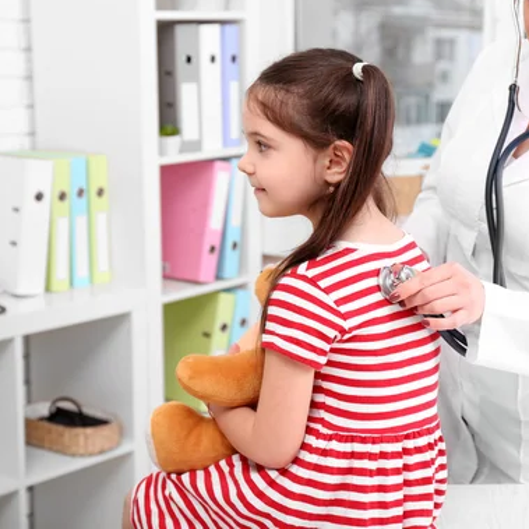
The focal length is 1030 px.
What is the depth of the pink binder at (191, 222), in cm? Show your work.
Endpoints: (196, 161), (196, 283)
True span ≈ 29.6 cm
Span in pixels = 283 - 161 = 122 px
Distance = focal length * true span / span in pixels = 1030 * 29.6 / 122 = 249.9 cm
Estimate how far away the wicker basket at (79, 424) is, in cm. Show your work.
Endpoints: (25, 414), (122, 440)
True span ≈ 22.0 cm
Span in pixels = sqrt((122 - 25)^2 + (440 - 414)^2) = 100 px
Distance = focal length * true span / span in pixels = 1030 * 22.0 / 100 = 226.6 cm
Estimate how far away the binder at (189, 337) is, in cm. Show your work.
Endpoints: (214, 292), (198, 410)
True span ≈ 30.2 cm
Span in pixels = sqrt((214 - 198)^2 + (410 - 292)^2) = 119 px
Distance = focal length * true span / span in pixels = 1030 * 30.2 / 119 = 261.4 cm
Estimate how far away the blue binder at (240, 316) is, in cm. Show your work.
Endpoints: (242, 287), (237, 341)
True span ≈ 13.6 cm
Span in pixels = sqrt((242 - 237)^2 + (341 - 287)^2) = 54 px
Distance = focal length * true span / span in pixels = 1030 * 13.6 / 54 = 259.4 cm
